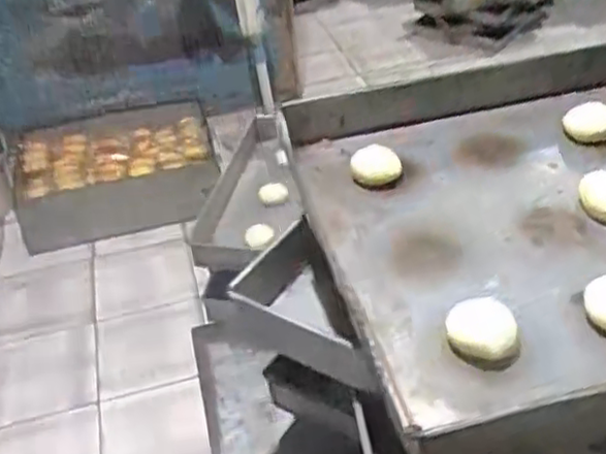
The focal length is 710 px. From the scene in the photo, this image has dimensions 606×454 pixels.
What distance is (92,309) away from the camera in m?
2.119

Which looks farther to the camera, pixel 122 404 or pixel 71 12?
pixel 71 12

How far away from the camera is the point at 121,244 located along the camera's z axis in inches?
98.09

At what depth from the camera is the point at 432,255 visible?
2.266 ft

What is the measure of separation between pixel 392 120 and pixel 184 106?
2047 mm

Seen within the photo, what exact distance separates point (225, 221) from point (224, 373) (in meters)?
0.626

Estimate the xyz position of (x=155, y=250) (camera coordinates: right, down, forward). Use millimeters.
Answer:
(-485, 76, 2332)

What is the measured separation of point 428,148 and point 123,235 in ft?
6.055

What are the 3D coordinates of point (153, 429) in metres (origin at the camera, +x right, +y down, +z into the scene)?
(-0.375, 0.508, 1.782)

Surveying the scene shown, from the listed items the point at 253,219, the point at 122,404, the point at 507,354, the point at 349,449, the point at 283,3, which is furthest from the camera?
the point at 283,3

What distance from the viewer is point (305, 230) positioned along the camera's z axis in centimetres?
70.4

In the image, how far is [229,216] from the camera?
1470 mm

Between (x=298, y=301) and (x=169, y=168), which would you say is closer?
(x=298, y=301)

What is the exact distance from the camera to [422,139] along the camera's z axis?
0.839 metres

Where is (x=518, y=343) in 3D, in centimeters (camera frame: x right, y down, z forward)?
(16.9, 9.1, 55.3)

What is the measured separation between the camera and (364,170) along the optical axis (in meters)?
0.775

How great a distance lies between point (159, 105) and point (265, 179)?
1435 mm

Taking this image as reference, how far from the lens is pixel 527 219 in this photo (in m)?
0.707

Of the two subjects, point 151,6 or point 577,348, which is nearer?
point 577,348

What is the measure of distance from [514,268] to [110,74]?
2.332 metres

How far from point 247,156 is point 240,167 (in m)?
0.033

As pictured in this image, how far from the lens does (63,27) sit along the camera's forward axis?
2603mm

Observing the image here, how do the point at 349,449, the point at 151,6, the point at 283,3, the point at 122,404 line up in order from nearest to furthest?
the point at 349,449, the point at 122,404, the point at 151,6, the point at 283,3
